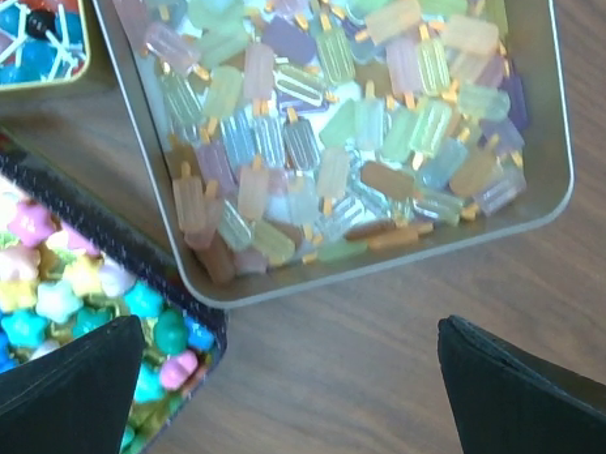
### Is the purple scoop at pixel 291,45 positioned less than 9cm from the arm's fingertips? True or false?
False.

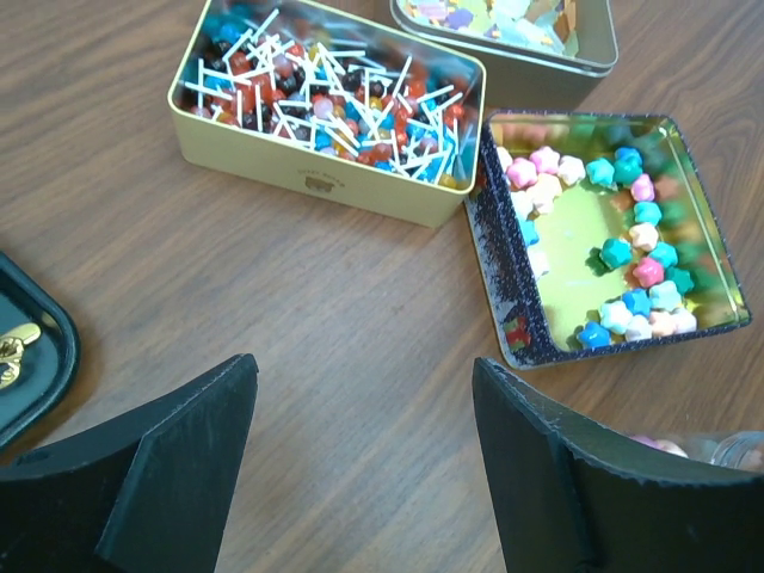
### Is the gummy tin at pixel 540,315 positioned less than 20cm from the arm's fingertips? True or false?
True.

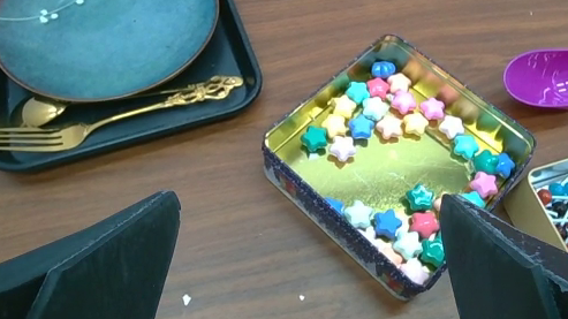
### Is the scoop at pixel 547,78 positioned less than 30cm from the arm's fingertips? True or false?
False.

